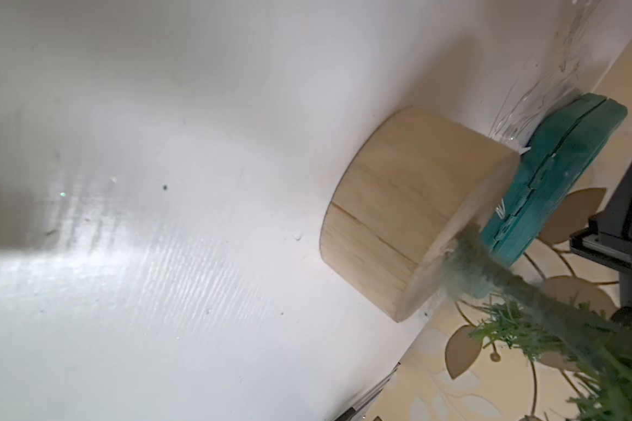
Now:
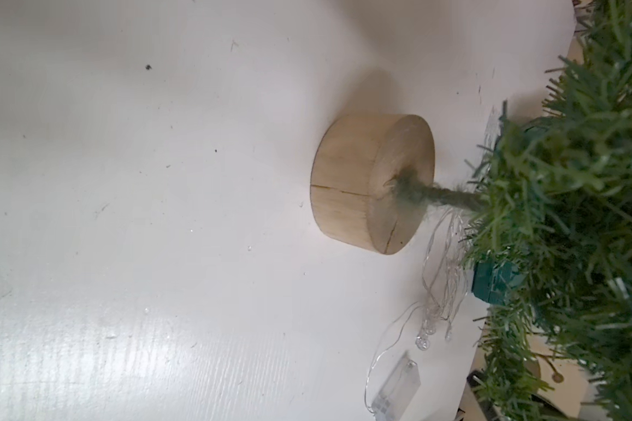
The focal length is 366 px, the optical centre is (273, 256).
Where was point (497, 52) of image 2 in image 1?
[598, 9]
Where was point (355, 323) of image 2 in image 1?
[332, 336]
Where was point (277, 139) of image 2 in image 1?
[299, 149]
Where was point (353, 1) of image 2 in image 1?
out of view
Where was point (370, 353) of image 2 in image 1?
[337, 355]
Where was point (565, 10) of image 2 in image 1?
out of view
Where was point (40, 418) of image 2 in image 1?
out of view
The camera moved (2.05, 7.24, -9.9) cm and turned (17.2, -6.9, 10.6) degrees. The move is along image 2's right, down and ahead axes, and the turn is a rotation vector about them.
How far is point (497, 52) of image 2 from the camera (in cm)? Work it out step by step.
Same point in image 1: (598, 9)
Lens distortion: small, but non-square pixels can throw off triangulation
Depth by eye ≈ 43.2 cm
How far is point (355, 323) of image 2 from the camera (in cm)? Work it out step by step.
Same point in image 1: (332, 336)
Lens distortion: small
Corrected for the turn = (332, 336) rotated by (-17.2, 6.9, -10.6) degrees = (416, 448)
Shift in y = 448 - 323 = 125 px
Pixels from centre = 448 - 256 = 192 px
Depth = (focal length * move down - pixels from centre * move ahead) / shift = (366 * 7.24 - 192 * (-9.9)) / 125 = (2649.84 - (-1900.8)) / 125 = 4550.64 / 125 = 36.4 cm
